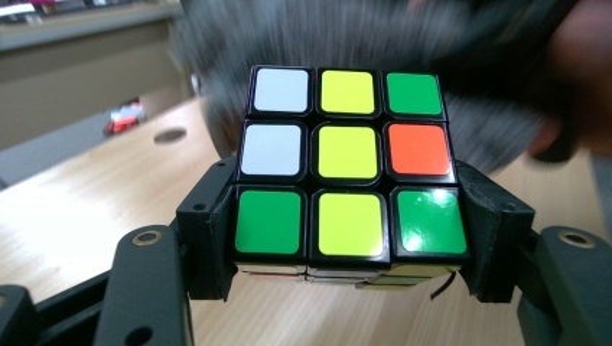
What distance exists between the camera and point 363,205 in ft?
0.265

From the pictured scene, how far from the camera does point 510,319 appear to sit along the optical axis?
0.204 m

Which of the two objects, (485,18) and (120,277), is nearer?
(120,277)

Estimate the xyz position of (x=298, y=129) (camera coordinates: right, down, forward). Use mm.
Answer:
(-2, -13, 90)

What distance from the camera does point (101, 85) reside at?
148.2 centimetres

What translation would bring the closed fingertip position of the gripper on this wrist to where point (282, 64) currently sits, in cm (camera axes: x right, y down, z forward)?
(-1.9, -4.6, 1.5)

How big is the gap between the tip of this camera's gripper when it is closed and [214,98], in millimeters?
62

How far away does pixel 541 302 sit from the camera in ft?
0.208

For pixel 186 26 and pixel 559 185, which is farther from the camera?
pixel 559 185

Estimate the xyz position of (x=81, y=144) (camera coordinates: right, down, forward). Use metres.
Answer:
(-1.374, -0.172, 1.906)

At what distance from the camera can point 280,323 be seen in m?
0.215

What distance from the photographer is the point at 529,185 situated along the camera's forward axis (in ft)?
1.027

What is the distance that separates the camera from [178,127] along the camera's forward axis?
498 millimetres

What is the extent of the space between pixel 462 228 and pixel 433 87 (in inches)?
1.73

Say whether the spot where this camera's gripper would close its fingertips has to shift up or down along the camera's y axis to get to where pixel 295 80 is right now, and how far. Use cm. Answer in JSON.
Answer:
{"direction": "up", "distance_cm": 3.0}

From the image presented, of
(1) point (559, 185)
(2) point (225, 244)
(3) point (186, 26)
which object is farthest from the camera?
(1) point (559, 185)

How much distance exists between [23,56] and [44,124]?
0.887ft

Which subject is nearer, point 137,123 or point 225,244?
point 225,244

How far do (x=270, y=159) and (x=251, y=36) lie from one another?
63 mm

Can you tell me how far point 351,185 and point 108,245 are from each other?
0.291 meters

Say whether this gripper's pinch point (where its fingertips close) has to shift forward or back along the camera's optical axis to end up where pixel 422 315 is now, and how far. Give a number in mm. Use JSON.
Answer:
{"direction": "forward", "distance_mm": 100}

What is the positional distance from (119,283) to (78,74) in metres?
1.715

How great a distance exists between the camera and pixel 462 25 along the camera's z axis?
0.110m

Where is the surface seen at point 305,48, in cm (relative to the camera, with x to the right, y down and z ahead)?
(0.0, -5.0, 12.5)

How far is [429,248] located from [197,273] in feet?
0.186

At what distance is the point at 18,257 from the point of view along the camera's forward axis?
0.287m

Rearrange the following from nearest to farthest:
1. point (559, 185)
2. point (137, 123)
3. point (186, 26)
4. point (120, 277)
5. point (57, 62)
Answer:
point (120, 277), point (186, 26), point (559, 185), point (57, 62), point (137, 123)
